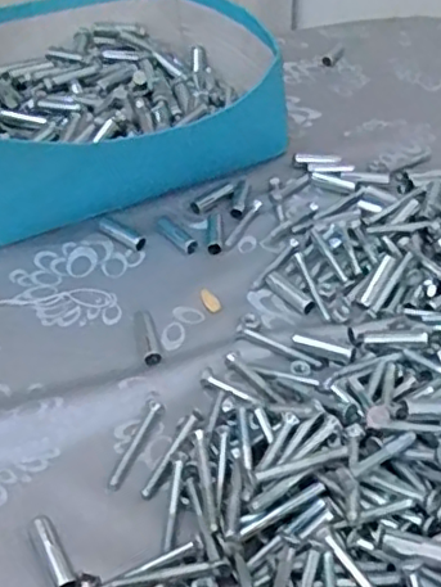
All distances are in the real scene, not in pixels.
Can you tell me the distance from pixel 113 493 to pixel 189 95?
0.372 meters

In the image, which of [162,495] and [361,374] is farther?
[361,374]

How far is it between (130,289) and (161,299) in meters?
0.026

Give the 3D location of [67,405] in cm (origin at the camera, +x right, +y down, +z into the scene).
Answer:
(-8.9, 6.4, 42.8)

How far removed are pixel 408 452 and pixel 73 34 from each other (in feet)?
1.631

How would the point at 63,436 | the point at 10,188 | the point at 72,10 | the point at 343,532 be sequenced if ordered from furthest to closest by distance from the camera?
the point at 72,10, the point at 10,188, the point at 63,436, the point at 343,532

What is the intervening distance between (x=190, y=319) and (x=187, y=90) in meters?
0.253

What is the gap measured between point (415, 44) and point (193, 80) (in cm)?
29.6

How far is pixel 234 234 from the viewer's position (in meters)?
0.550

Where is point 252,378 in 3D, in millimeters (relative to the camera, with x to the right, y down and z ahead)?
(19, 51, 450)

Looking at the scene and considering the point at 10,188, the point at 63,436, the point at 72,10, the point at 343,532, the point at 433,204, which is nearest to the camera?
the point at 343,532

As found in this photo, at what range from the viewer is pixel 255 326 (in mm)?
480

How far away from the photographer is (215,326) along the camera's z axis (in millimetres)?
481

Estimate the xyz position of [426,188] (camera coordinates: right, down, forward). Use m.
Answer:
(0.155, -0.080, 0.560)

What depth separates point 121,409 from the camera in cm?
42.9

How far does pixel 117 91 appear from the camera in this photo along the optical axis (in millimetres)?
592

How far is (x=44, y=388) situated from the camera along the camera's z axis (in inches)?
17.24

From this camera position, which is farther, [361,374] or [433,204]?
[433,204]

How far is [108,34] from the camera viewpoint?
69.4cm

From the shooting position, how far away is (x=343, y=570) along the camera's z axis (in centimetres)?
34.3

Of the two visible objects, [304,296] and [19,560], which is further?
[304,296]

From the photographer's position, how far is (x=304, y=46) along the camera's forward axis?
31.27 inches

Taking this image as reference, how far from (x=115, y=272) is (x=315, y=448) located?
0.209 metres
